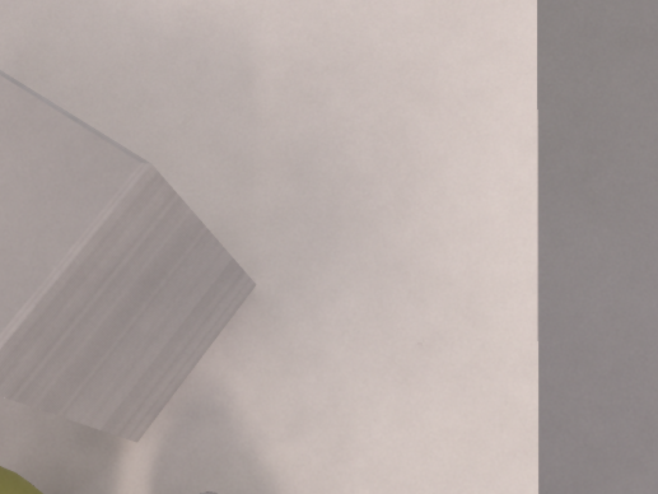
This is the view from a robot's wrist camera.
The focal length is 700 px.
The point at (x=470, y=168) closer than the point at (x=120, y=246)? True or false?
Answer:
False
The point at (x=79, y=448) closer than the point at (x=382, y=56)? True or false?
Answer:
True
The point at (x=285, y=254) closer than the point at (x=509, y=386)? True or false?
Answer:
False
How far is the point at (x=218, y=461) from me, looking through this camera?
Answer:
17.3 centimetres
